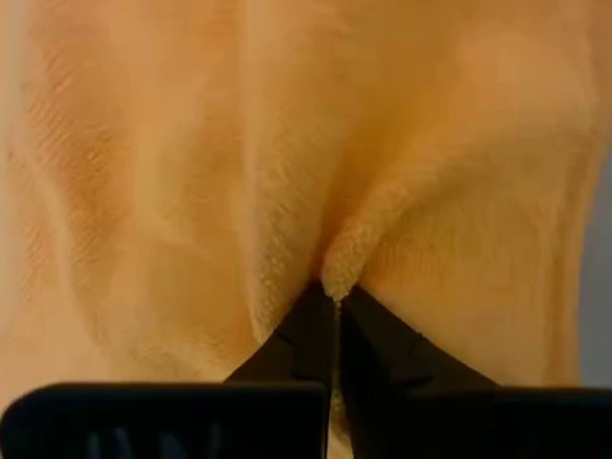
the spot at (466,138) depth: 9.1 cm
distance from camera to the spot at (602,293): 9.3 cm
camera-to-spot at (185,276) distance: 12.2 cm
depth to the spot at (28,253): 14.1 cm
